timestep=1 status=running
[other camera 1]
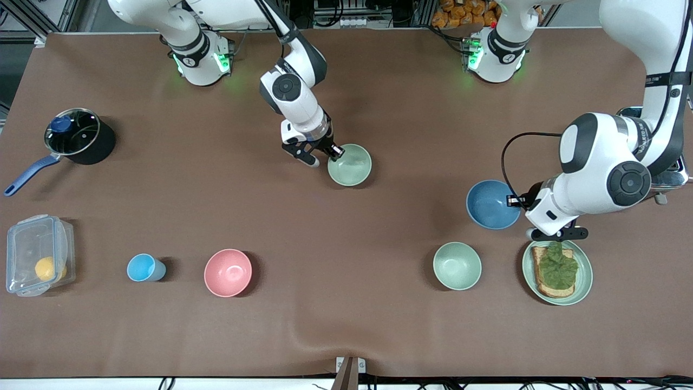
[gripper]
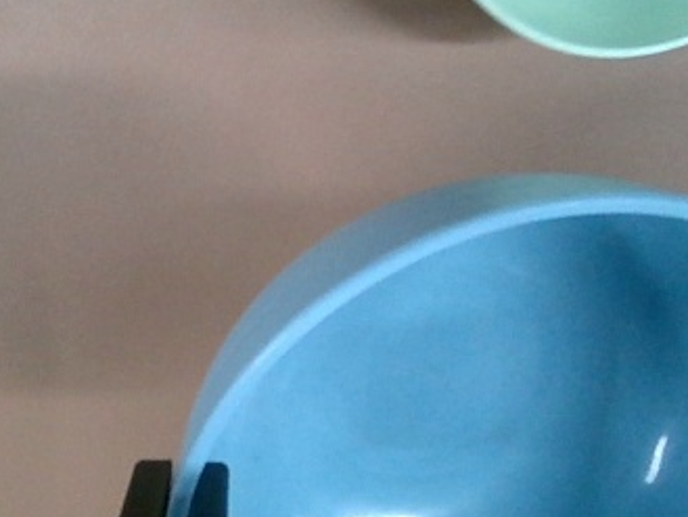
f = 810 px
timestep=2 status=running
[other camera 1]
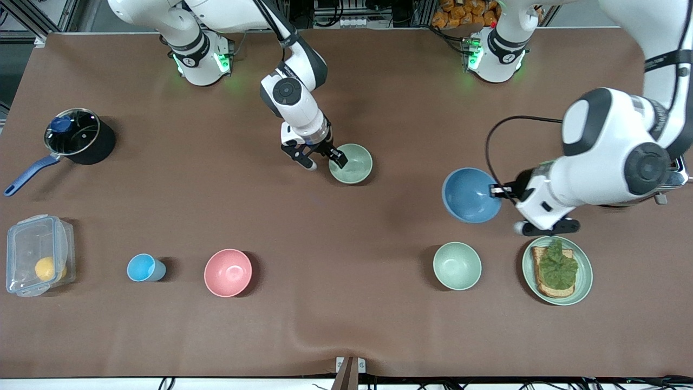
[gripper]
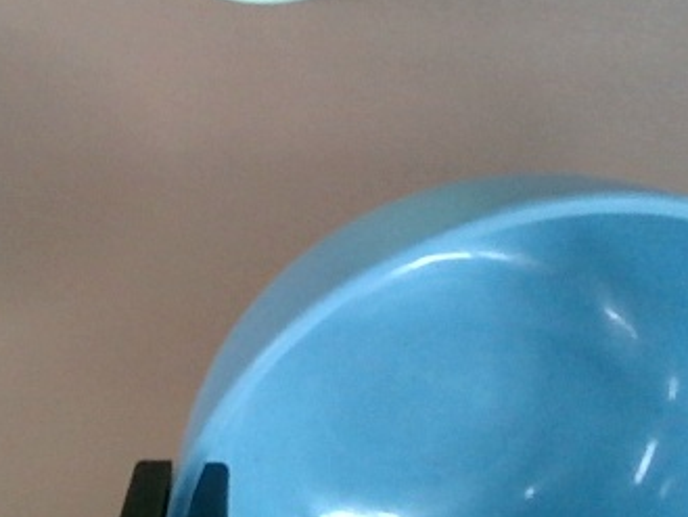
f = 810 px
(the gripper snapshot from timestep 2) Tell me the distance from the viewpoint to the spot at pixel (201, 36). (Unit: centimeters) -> The spot at pixel (201, 36) sits about 38.0 cm away.
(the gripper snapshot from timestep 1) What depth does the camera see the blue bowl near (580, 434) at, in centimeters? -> 19.7 cm or so.
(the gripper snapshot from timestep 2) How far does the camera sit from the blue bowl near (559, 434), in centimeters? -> About 19.8 cm.
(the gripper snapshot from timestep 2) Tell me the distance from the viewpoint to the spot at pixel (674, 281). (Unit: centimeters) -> The spot at pixel (674, 281) sits about 17.2 cm away.
